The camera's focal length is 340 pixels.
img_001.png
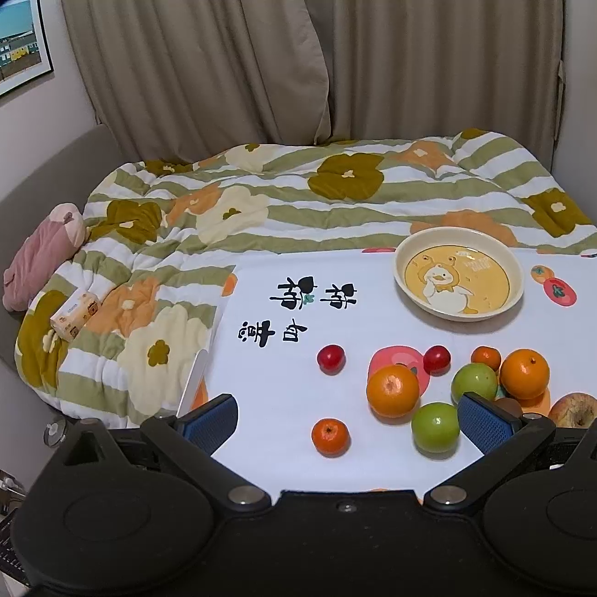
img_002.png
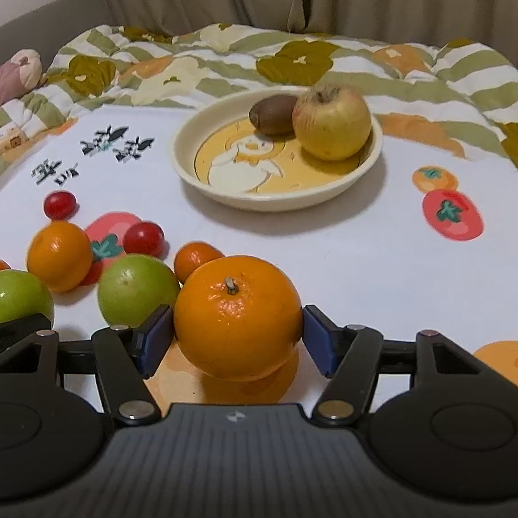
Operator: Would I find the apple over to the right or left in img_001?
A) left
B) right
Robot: B) right
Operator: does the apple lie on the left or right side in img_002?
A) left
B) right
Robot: A) left
